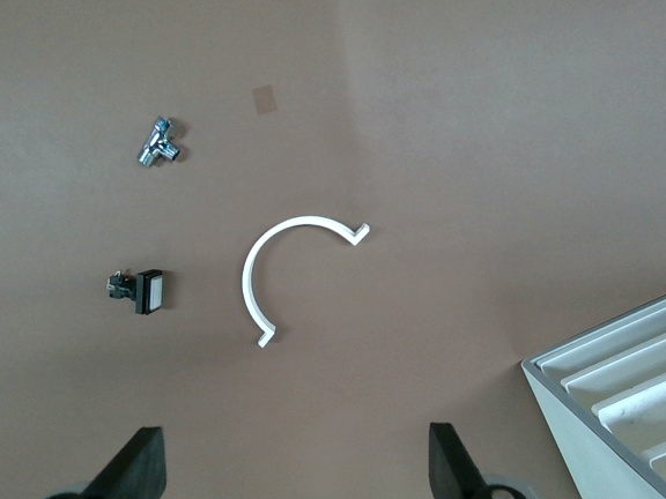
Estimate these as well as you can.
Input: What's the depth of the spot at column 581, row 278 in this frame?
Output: About 57.0 centimeters.
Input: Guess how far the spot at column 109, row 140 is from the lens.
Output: Roughly 52.7 centimeters from the viewpoint.
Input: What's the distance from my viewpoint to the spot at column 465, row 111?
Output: About 53.4 centimeters from the camera.
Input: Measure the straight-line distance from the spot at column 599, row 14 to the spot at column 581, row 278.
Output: It comes to 31.1 centimeters.
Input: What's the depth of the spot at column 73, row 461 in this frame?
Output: It's roughly 59.0 centimeters from the lens.
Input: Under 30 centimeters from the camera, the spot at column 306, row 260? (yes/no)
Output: no
